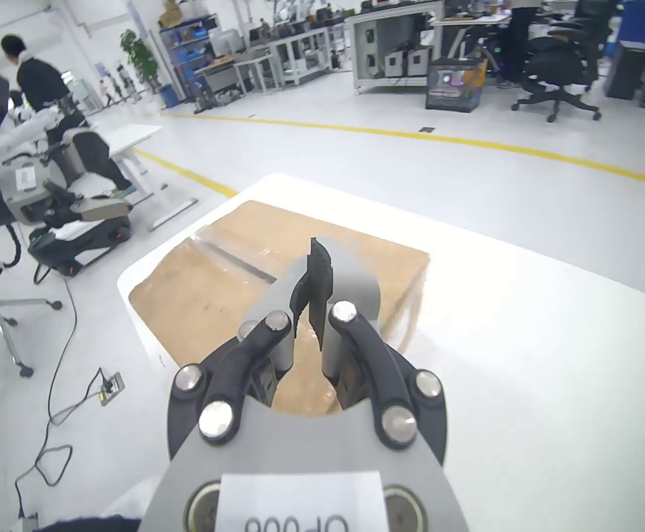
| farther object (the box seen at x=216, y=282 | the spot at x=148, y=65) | the spot at x=148, y=65 |
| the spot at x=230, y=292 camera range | 0.28m |
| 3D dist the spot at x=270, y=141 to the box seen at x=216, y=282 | 2.86m |
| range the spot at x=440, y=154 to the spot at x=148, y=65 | 6.72m |
